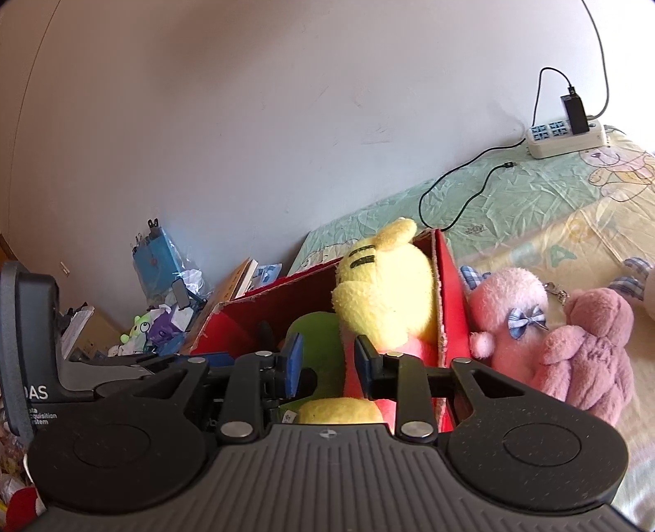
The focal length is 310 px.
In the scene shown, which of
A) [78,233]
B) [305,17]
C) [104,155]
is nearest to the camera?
[305,17]

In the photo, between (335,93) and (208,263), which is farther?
(208,263)

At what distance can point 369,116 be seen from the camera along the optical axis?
23.12 inches

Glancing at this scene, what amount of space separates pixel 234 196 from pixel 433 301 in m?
0.697

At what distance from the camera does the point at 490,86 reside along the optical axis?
48.1 centimetres

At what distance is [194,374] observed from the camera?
0.259 feet

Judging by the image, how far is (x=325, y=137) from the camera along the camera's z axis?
24.99 inches

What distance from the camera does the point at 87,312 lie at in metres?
0.993

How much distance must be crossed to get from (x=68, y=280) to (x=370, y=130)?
179.2 cm

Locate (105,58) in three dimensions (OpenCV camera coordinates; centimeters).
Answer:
(-63.7, -59.4, 55.2)

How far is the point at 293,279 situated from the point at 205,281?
712 millimetres

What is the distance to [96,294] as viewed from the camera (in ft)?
4.260

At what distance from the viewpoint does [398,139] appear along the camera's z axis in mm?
603

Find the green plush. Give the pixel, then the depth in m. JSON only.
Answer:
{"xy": [315, 331], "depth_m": 0.256}

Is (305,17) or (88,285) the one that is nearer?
(305,17)

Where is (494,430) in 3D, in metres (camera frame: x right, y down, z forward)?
(0.035, 0.035, 0.051)

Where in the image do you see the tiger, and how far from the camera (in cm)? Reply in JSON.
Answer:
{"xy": [385, 294], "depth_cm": 17.8}

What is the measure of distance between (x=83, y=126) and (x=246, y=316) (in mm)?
943

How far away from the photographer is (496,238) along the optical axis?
381mm
